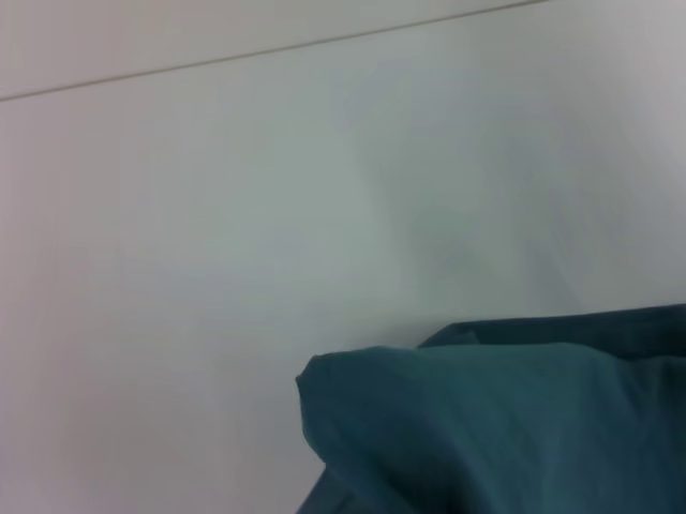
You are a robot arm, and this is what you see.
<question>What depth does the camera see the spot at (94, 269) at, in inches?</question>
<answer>roughly 15.0in</answer>
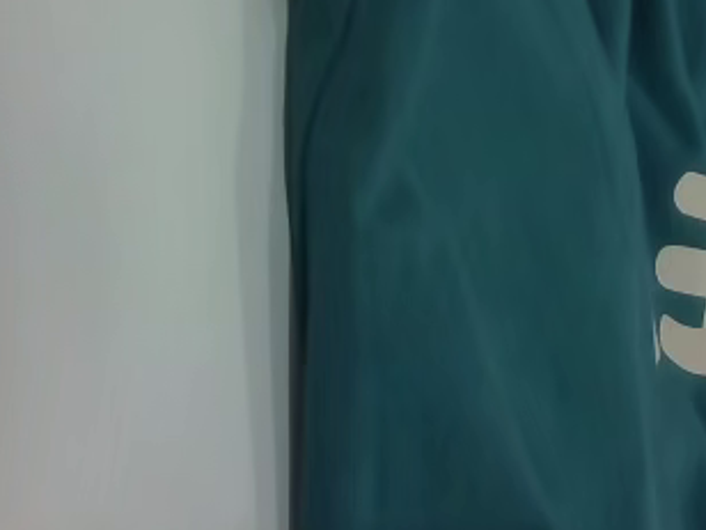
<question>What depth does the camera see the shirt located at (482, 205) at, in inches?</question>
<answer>roughly 10.0in</answer>
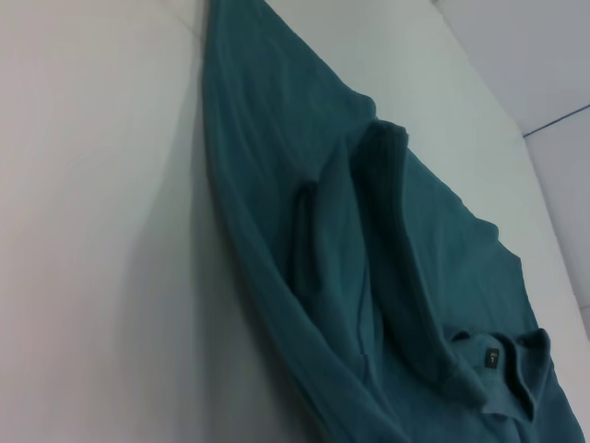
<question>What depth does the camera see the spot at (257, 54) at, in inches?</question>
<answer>roughly 14.6in</answer>
